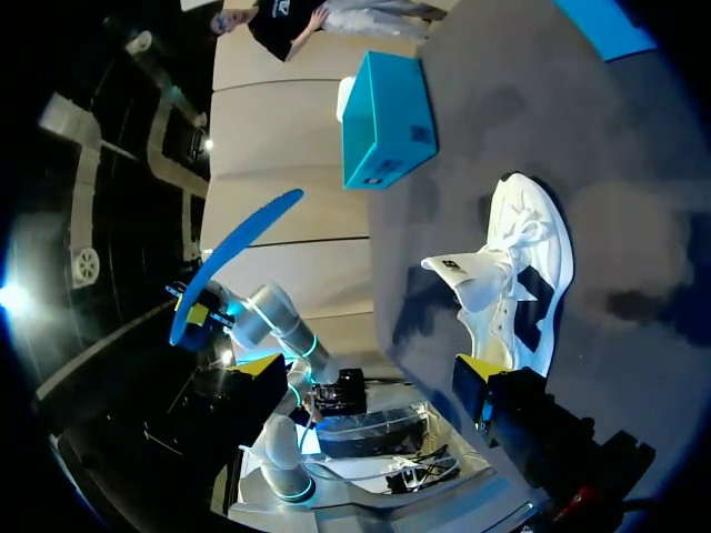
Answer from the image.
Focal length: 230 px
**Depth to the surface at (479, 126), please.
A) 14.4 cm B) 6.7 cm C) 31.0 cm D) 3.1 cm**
C

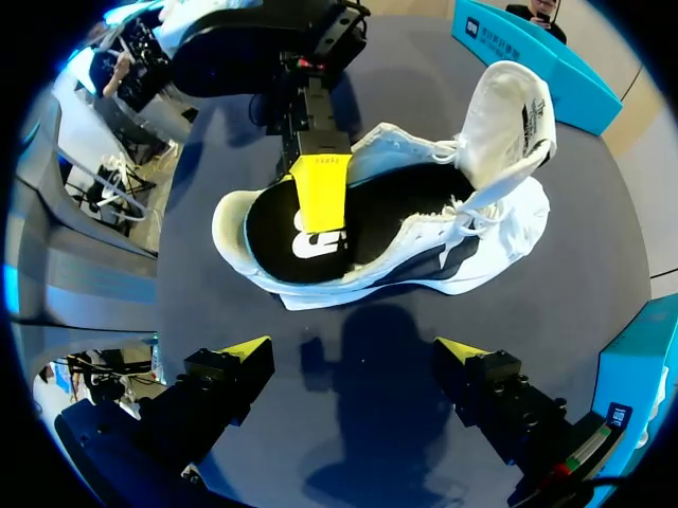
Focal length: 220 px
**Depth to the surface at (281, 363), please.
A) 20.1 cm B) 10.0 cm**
A

